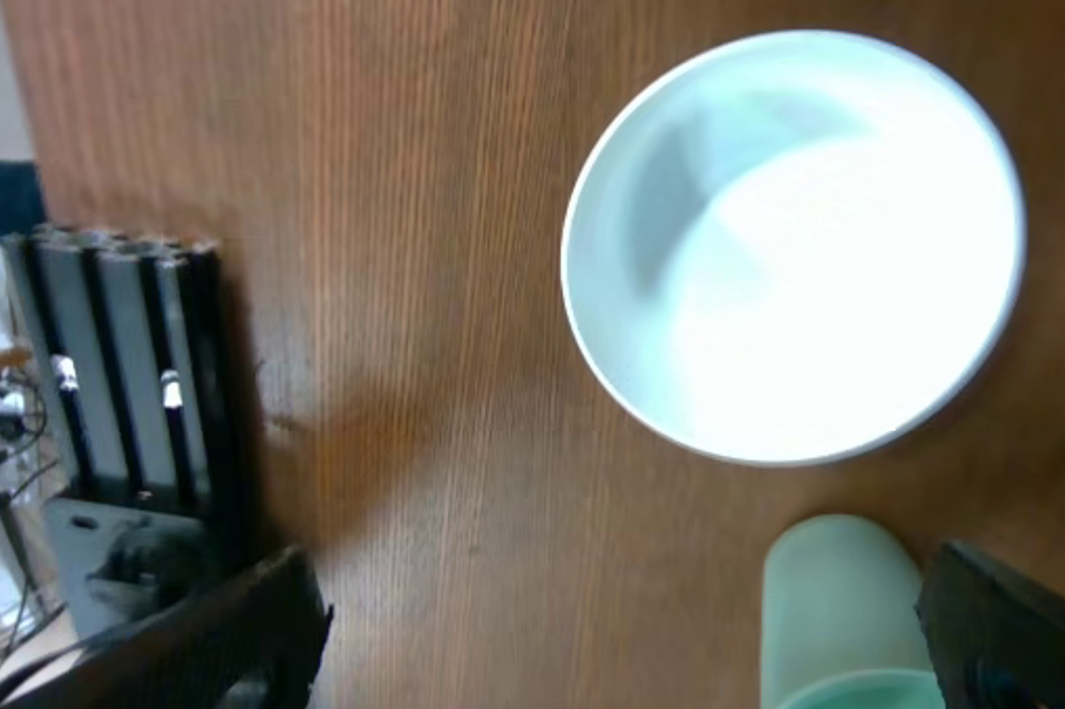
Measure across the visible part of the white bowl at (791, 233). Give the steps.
Real size ≈ 12.4 cm
Opposite edges: (791, 32), (791, 463)
Apparent size = 463 - 32 = 431 px
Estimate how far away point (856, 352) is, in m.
0.228
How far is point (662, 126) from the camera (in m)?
0.205
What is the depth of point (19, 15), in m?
0.213
